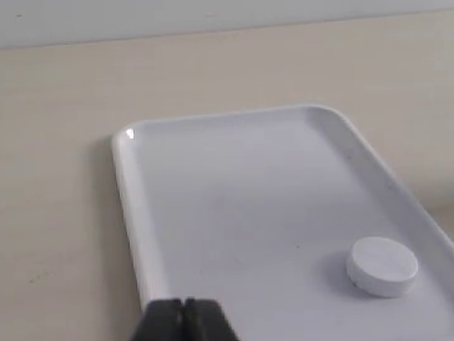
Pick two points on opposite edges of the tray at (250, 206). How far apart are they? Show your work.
True size ≈ 19.8 cm
Edge pixels: (134, 264), (428, 214)
Apparent size = √((428 - 134)² + (264 - 214)²) = 298 px
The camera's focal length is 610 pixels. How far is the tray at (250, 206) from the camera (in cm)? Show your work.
Distance from the camera = focal length × true size / apparent size = 610 × 19.8 / 298 = 40.5 cm
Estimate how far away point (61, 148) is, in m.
0.50
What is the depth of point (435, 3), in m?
0.74
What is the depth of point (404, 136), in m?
0.51
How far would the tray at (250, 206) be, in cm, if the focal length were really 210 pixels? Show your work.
Distance from the camera = focal length × true size / apparent size = 210 × 19.8 / 298 = 14.0 cm
